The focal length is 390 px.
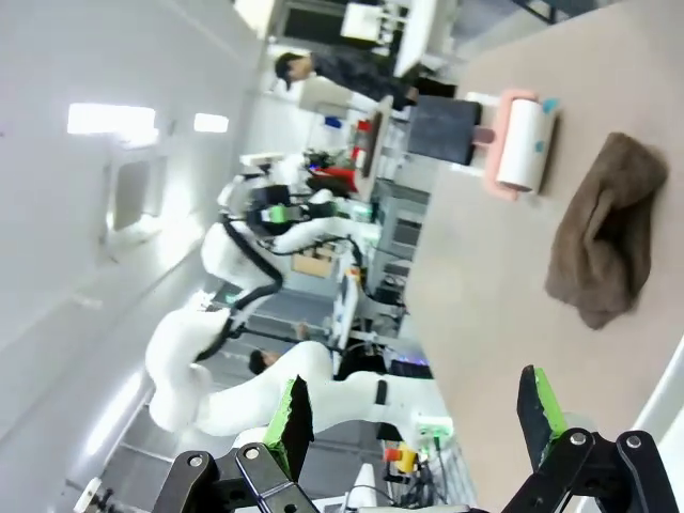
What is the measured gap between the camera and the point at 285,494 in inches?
3.34

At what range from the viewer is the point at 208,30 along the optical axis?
10.721 ft

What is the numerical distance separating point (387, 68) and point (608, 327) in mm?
2242

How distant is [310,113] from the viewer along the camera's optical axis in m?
5.527

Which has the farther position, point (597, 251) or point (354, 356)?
point (354, 356)

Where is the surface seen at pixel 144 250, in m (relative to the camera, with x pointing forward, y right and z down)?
(3.112, -1.659, -0.150)

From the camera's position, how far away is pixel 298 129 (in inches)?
220.47

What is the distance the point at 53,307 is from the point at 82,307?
340mm

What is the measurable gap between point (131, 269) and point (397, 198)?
219.4 centimetres

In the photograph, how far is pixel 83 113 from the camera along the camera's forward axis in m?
1.855

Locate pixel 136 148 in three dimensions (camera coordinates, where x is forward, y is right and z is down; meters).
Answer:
(2.613, -1.521, -0.913)

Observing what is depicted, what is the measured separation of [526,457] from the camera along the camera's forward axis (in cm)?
32.6

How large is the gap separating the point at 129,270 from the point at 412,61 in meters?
2.625

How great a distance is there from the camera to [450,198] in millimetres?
735

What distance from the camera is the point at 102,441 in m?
2.539

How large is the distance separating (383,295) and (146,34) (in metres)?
2.473

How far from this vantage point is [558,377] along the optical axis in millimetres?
317

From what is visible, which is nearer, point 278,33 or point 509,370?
point 509,370

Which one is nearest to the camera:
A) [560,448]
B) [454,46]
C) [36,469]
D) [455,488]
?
[560,448]

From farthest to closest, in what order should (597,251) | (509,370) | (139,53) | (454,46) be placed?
(454,46) → (139,53) → (509,370) → (597,251)

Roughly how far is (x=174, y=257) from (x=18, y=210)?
2.335 meters

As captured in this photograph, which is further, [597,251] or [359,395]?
[359,395]

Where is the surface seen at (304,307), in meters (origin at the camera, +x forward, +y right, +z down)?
(5.546, -0.460, 0.562)
